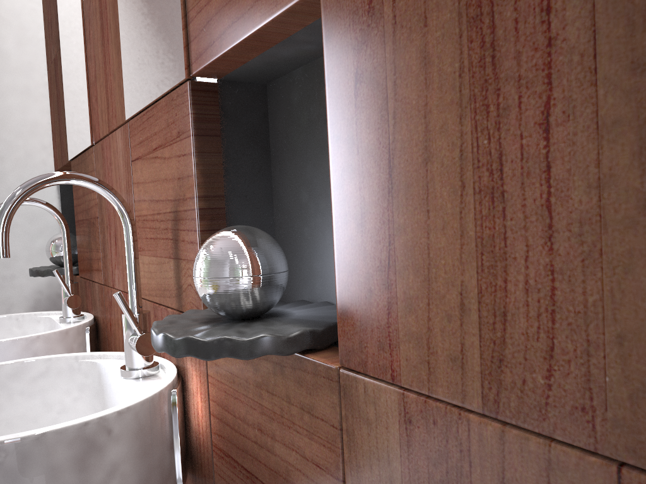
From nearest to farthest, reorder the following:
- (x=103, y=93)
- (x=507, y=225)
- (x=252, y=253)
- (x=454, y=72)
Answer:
(x=507, y=225), (x=454, y=72), (x=252, y=253), (x=103, y=93)

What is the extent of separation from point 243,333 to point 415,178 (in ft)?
0.79

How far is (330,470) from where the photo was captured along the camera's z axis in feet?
1.64

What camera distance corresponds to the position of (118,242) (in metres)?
1.13

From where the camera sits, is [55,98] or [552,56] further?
[55,98]

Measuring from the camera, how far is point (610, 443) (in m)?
0.28

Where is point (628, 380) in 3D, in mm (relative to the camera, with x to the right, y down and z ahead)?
(146, 67, 268)

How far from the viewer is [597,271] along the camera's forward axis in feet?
0.91

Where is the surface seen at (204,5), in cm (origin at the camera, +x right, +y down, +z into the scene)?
(-14, -29, 67)

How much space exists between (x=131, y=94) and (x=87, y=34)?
40cm

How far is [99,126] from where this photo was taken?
3.90 feet

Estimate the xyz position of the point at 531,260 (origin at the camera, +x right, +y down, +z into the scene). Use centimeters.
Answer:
(11, 1, 31)

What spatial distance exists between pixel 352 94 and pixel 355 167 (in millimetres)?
56

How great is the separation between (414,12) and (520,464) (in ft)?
0.95

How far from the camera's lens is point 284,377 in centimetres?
56

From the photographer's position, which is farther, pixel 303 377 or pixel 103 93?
pixel 103 93

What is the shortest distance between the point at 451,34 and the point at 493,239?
5.1 inches

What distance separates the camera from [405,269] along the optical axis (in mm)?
397

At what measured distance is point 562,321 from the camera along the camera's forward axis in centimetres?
29

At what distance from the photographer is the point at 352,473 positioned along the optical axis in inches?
18.6

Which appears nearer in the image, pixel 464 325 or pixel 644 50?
pixel 644 50

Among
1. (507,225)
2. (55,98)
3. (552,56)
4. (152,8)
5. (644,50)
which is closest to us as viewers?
(644,50)

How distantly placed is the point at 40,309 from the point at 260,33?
4.98ft
